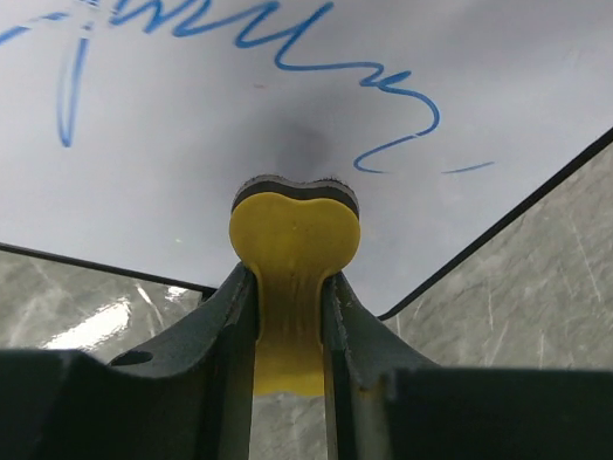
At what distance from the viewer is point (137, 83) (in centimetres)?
14.6

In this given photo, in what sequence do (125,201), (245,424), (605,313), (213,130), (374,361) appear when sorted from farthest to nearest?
(605,313) → (125,201) → (213,130) → (245,424) → (374,361)

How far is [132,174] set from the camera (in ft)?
0.586

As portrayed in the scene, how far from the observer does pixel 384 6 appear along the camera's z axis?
0.128 meters

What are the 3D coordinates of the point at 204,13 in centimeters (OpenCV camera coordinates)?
(-2.9, -6.2, 12.9)

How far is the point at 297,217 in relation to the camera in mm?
125

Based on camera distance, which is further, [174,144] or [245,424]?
[174,144]

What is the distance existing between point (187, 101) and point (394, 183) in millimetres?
86

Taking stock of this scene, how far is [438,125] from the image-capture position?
0.163 m

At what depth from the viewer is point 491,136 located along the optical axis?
0.167 metres

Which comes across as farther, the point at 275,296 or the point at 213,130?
the point at 213,130

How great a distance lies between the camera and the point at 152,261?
0.226 m

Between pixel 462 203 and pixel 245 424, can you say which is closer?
pixel 245 424

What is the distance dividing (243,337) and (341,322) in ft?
0.079

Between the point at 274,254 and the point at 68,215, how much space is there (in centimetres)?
11.7

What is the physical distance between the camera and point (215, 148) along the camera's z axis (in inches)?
6.64

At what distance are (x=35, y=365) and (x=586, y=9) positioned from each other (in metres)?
0.157

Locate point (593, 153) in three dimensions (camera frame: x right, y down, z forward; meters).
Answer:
(0.112, -0.030, 0.175)

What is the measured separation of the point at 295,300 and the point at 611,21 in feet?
0.408

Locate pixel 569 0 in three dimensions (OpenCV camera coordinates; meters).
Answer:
(0.075, -0.065, 0.127)

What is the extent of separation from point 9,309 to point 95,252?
67 mm

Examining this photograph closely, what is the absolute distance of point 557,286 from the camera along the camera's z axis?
353mm

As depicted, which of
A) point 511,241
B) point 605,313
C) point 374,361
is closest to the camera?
point 374,361
